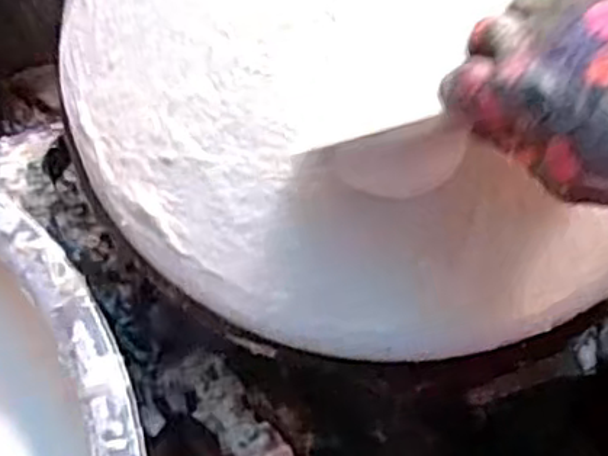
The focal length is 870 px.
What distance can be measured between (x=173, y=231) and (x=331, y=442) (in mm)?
816

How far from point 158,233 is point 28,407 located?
162mm

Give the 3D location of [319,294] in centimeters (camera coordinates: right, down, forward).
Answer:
(0.9, 3.4, 45.0)

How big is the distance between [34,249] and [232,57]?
6.29 inches

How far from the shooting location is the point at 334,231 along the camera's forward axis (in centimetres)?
45.2

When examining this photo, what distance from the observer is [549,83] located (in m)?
0.32

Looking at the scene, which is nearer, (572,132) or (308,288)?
(572,132)

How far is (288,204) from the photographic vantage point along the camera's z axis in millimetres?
457

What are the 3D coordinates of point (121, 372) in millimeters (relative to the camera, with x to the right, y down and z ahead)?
(-98, 79, 500)

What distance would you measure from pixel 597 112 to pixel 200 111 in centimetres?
23.7

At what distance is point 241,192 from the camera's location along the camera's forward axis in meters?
0.47

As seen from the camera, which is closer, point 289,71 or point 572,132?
point 572,132

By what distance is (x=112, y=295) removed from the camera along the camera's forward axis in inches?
22.45

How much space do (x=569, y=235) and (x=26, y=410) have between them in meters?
0.34

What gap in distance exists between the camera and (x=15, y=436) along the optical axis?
1.853ft

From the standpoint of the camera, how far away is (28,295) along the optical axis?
53.3 centimetres

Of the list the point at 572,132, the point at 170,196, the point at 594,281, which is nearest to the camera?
the point at 572,132

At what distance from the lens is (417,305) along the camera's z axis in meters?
0.45

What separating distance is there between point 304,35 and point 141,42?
0.09 metres

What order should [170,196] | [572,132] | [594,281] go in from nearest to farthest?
[572,132] → [594,281] → [170,196]

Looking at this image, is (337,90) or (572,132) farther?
(337,90)

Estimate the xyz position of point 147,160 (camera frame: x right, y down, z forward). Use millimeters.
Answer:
(-82, -36, 486)

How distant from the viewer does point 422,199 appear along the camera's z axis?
0.45 meters
